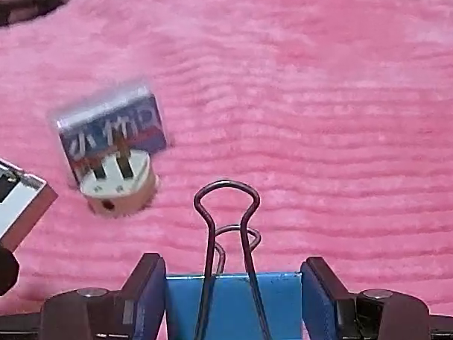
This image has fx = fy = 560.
If the arm on the image's left takes whichever of the two is further left, which does it take, the blue wrapped pack or the blue binder clip?
Answer: the blue wrapped pack
Taking x as the pixel column, increasing rightward, which object would argmin over x return: the blue wrapped pack or the blue binder clip?
Answer: the blue wrapped pack
After turning the picture upside down, would the blue wrapped pack end up nearer the top edge than the white three-pin plug?
Answer: no
If a hook dragged the white three-pin plug horizontally until it reached the nearer side edge of the picture, would it move right or left?
Answer: left
A robot reported the blue binder clip as the less distant object compared with the blue wrapped pack. Was that report accurate?
Answer: yes
Which of the white three-pin plug or the blue wrapped pack sits with a smaller gap to the image's upper border?
Answer: the blue wrapped pack
